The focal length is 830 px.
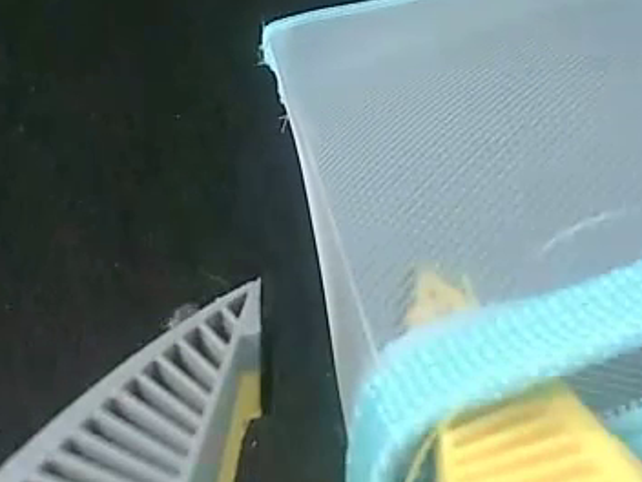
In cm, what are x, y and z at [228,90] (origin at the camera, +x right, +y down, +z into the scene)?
(-3.4, -5.6, 30.9)

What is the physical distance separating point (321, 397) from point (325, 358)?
14mm

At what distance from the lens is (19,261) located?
32.2 cm

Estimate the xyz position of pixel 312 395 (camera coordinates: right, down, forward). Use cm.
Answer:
(-0.3, 5.6, 30.6)

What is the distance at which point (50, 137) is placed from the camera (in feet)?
1.047

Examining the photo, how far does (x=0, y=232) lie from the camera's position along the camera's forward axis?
323 millimetres

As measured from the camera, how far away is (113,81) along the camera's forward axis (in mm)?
315

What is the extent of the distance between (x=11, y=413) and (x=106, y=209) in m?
0.084

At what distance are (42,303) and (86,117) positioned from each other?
72mm

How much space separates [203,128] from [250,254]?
50 millimetres

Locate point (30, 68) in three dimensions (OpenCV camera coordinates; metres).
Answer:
(-0.111, -0.066, 0.320)

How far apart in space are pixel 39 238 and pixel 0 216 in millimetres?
17

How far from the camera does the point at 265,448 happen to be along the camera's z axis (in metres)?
0.308

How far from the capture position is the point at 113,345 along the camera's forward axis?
31.6 cm

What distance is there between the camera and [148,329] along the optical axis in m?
0.314

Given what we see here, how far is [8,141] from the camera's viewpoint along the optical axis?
1.055ft

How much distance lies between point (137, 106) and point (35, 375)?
10.8 centimetres

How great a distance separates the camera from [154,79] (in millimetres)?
313
